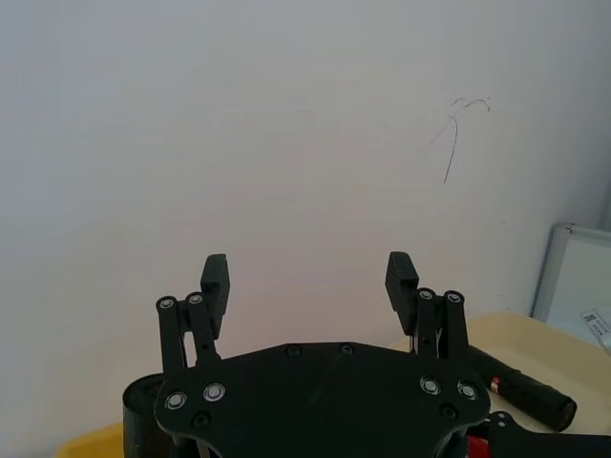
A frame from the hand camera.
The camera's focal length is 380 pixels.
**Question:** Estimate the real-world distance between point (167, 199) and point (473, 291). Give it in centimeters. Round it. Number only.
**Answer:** 58

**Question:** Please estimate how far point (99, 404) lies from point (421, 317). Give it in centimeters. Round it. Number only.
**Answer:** 37

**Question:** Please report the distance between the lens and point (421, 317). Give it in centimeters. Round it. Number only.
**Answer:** 15

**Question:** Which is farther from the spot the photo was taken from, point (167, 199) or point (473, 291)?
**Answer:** point (473, 291)

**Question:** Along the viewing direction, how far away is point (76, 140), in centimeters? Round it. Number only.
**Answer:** 33

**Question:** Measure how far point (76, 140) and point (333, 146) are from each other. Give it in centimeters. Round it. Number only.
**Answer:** 28

